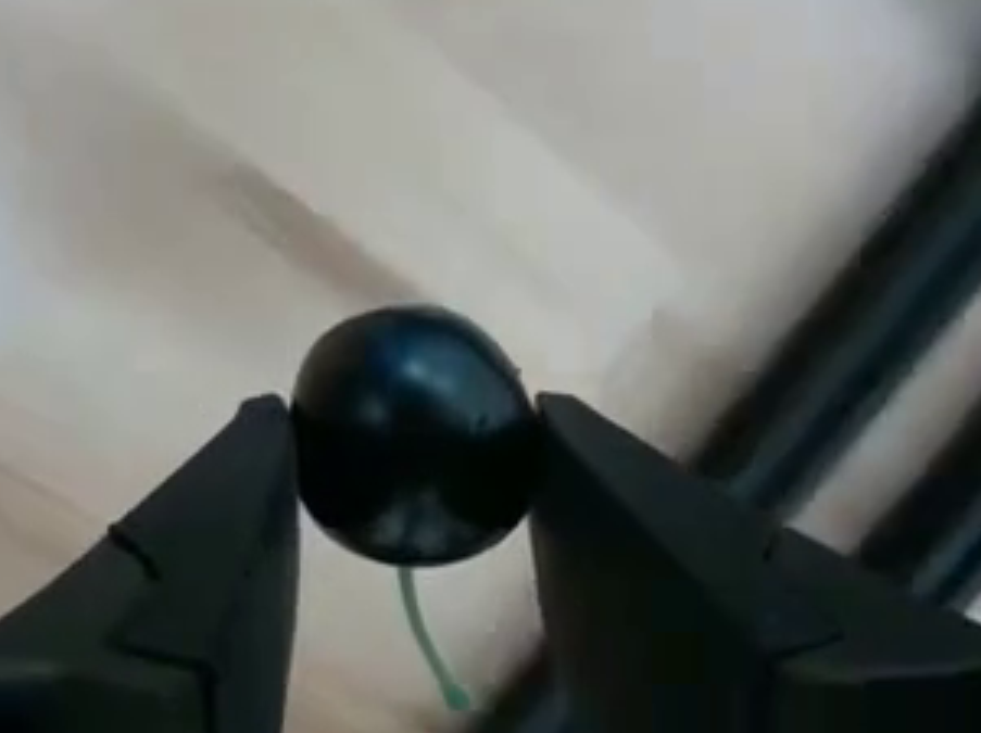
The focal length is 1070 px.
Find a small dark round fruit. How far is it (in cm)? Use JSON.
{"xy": [409, 418], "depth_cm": 9.9}
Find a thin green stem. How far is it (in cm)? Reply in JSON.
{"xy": [425, 640], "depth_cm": 26.4}
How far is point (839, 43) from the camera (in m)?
0.247
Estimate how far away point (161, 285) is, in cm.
23.8
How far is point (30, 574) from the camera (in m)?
0.247
